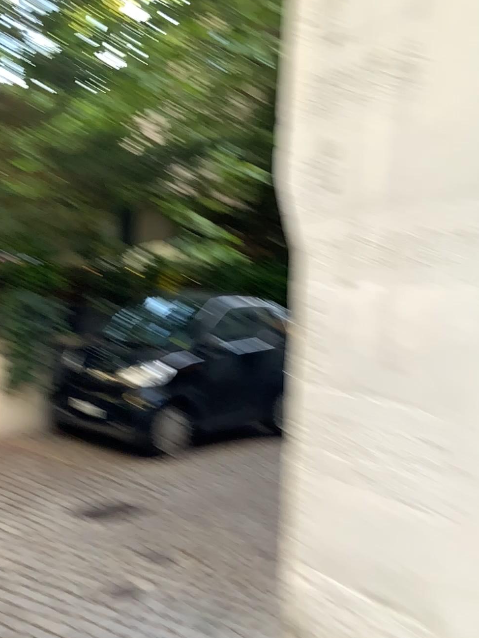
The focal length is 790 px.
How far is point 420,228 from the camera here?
90.8 inches

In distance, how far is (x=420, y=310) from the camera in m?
2.30

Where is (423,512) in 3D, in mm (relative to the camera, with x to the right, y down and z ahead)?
(519, 546, 2278)

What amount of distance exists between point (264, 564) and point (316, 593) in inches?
68.9

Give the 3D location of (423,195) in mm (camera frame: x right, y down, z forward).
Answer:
(535, -359, 2299)

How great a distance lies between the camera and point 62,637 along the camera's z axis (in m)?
3.27

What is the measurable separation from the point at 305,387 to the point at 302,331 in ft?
0.62

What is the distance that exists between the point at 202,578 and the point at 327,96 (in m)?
2.55

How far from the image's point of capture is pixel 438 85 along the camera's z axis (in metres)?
2.26

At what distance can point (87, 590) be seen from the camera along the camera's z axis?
3.83 metres

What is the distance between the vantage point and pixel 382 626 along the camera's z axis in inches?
95.0

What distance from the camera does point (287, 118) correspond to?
2.84m

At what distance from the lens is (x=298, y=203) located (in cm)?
274

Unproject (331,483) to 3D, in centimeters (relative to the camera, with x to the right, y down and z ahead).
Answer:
(30, 53, 260)

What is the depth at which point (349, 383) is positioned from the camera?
254 centimetres
